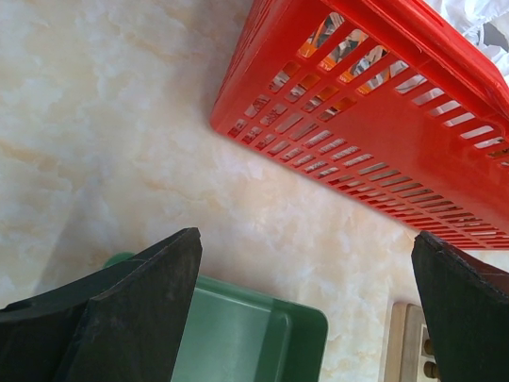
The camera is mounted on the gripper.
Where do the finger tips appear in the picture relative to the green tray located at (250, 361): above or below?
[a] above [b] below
[a]
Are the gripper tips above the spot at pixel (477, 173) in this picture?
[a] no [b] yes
[a]
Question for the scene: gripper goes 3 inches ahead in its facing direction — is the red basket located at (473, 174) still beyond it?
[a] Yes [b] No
[a]
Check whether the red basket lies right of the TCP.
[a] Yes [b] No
[a]
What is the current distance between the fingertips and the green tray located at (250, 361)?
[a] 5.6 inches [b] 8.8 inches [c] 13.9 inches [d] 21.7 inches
[b]
